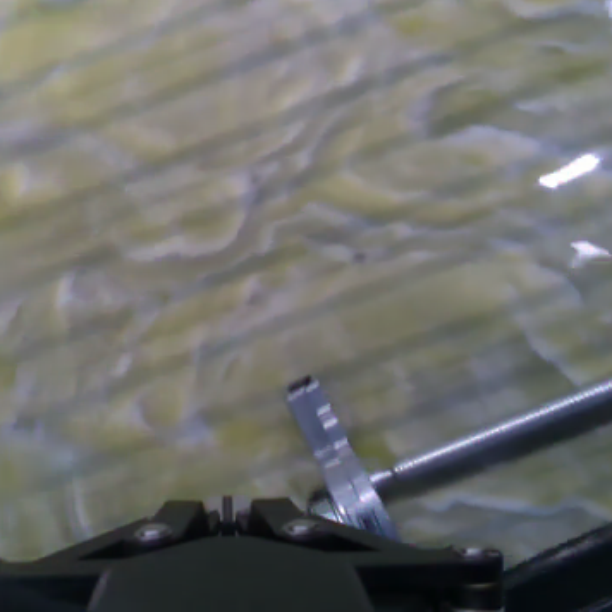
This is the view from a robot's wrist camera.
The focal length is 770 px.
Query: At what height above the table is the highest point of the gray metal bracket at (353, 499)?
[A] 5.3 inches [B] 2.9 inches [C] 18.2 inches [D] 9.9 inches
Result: [B] 2.9 inches
